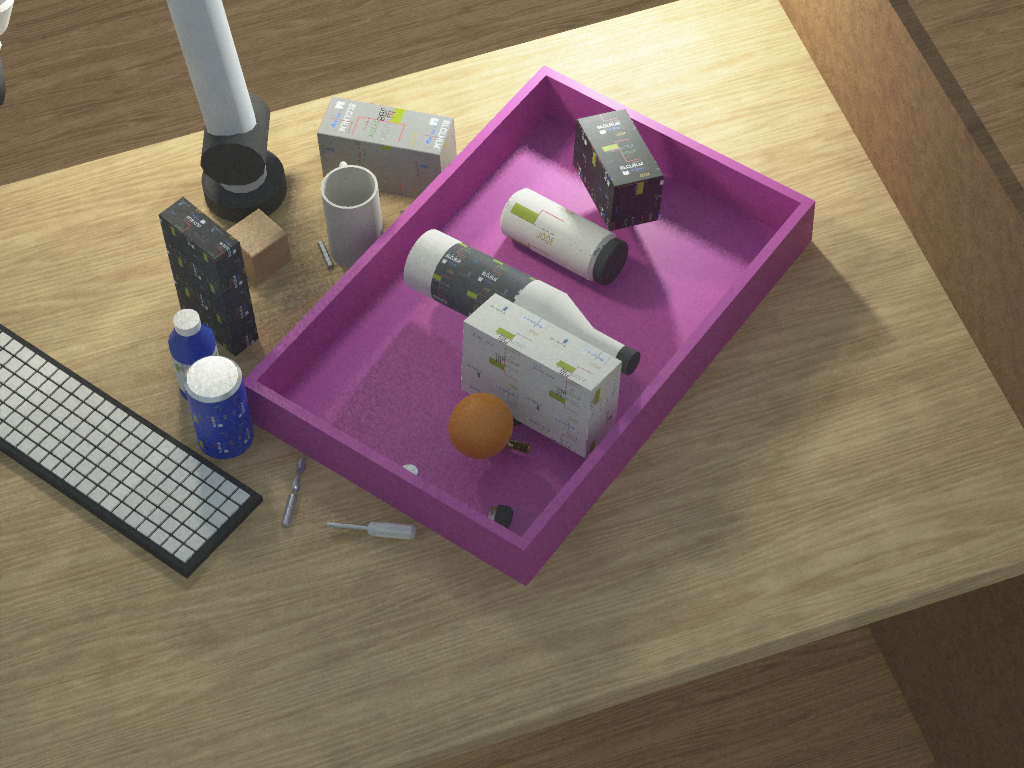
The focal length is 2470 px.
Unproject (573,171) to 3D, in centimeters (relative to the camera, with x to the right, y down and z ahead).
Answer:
(7.7, -26.7, 309.5)

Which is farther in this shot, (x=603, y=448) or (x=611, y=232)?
(x=611, y=232)

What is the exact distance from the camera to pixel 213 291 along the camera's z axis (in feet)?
9.387

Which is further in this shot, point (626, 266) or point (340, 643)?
point (626, 266)

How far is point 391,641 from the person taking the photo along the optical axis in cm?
270.7

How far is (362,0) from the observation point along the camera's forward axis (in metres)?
4.517

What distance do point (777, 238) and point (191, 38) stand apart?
0.725 metres

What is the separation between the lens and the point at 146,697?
8.782 feet

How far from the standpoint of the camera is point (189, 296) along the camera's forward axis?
2.932 meters

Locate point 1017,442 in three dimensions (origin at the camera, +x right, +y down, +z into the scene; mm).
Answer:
(580, 67, 2832)

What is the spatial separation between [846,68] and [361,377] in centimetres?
72.7

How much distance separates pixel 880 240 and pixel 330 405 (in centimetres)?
70.3

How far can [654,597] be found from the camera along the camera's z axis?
8.949 ft

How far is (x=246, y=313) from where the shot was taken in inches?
114.42

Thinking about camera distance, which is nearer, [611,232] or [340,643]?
[340,643]

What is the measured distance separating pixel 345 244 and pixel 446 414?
0.260 m

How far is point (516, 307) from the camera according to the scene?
2.815 metres
